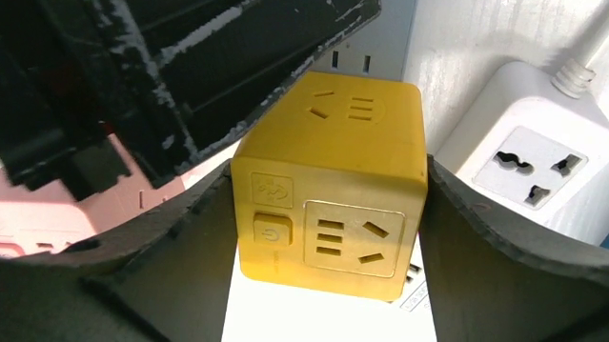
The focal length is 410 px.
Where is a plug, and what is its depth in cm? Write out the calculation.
Position in the image: (530, 146)
Endpoints: (475, 101), (587, 182)
Apparent size = √((587 - 475)² + (182 - 101)²) = 138 px
Physical size ≈ 5.5 cm
Depth = focal length × physical size / apparent size = 410 × 5.5 / 138 = 16.3 cm
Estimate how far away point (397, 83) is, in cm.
16.0
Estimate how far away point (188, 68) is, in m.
0.089
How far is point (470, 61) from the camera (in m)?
0.182
